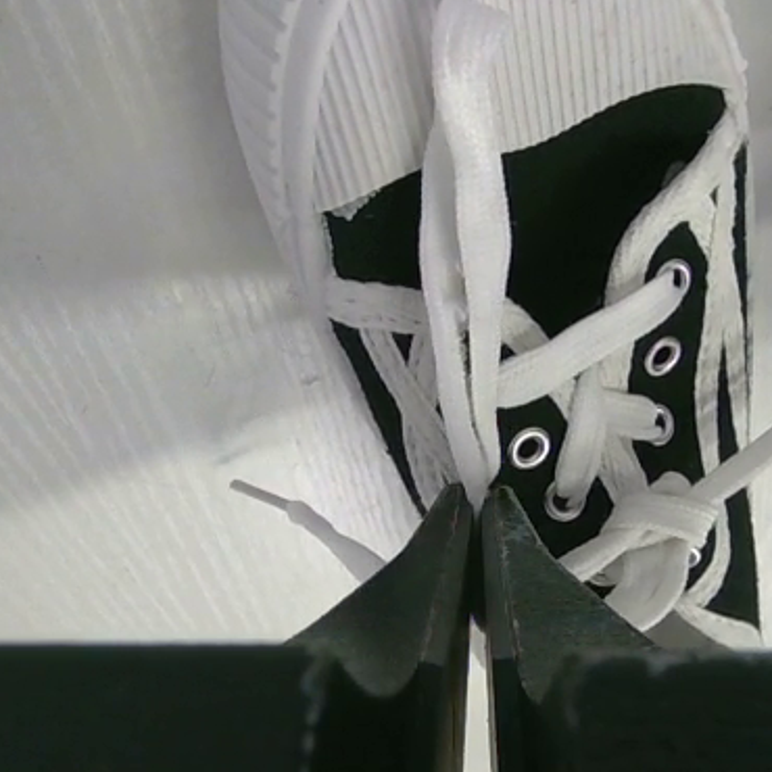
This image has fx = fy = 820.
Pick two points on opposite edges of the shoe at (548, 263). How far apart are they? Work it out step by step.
Real size ≈ 8.6 cm
Endpoints: (301, 289), (743, 243)
Size in the image = sqrt((743 - 301)^2 + (289 - 243)^2) = 444 px
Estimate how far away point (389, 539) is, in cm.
22.6
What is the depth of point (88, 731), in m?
0.031
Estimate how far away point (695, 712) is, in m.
0.032
